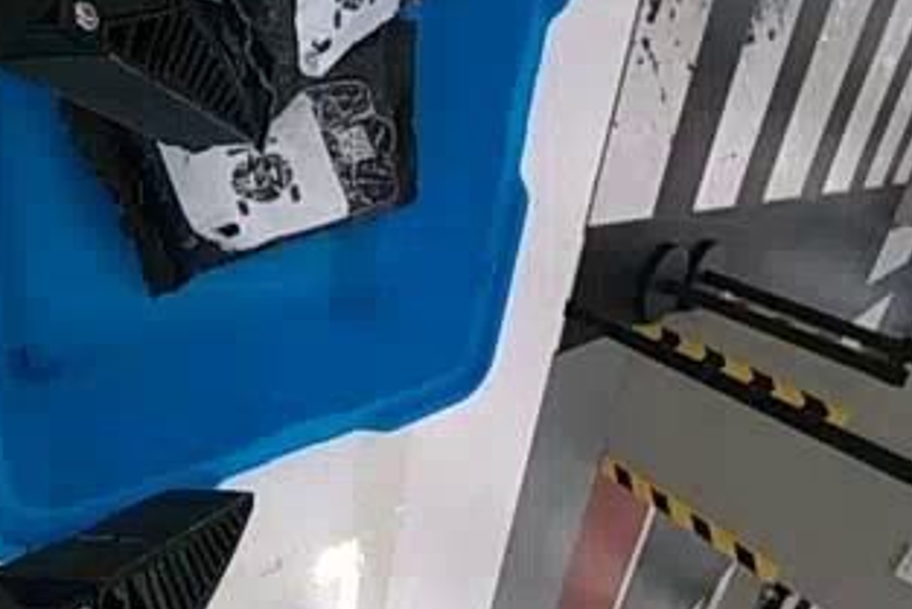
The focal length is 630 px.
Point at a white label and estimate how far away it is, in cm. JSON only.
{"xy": [260, 196], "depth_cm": 25.7}
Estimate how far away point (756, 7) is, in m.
2.171
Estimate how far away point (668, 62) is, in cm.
191.7
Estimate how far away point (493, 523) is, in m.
0.599
